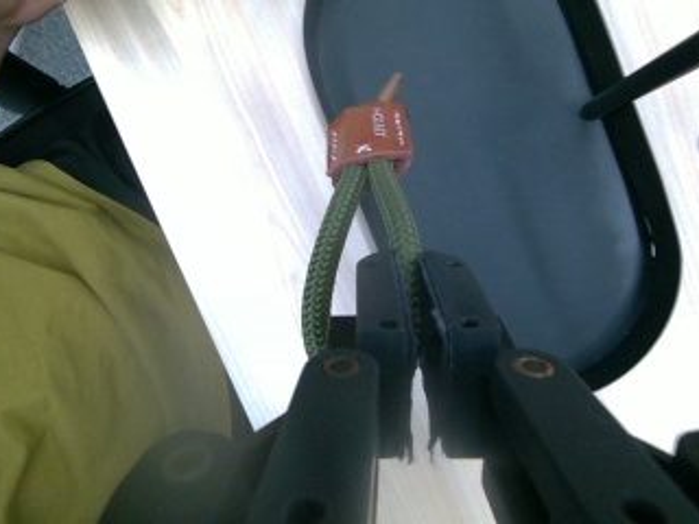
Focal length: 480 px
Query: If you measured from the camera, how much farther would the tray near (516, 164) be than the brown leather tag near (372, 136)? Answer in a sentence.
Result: Taking the brown leather tag near (372, 136) as the reference, the tray near (516, 164) is farther away by 5.4 in.
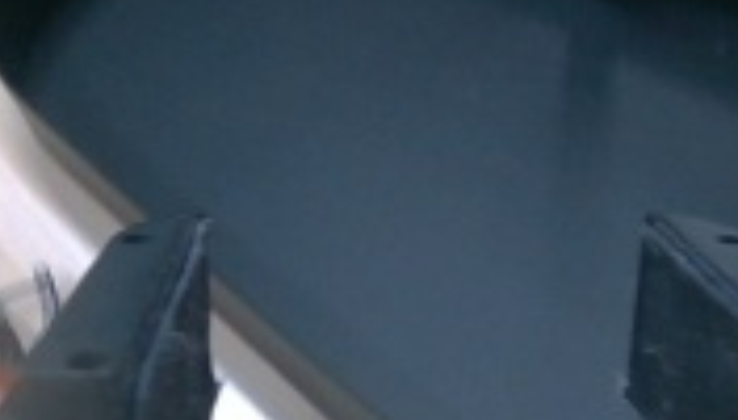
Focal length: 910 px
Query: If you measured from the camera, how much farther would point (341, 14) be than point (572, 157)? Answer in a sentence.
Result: Taking point (572, 157) as the reference, point (341, 14) is farther away by 2.2 in.
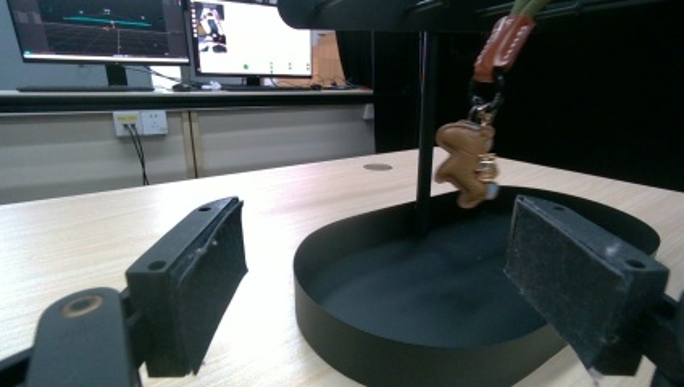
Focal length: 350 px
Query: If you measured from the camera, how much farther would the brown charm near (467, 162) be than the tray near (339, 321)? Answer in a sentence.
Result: Taking the tray near (339, 321) as the reference, the brown charm near (467, 162) is farther away by 3.5 in.
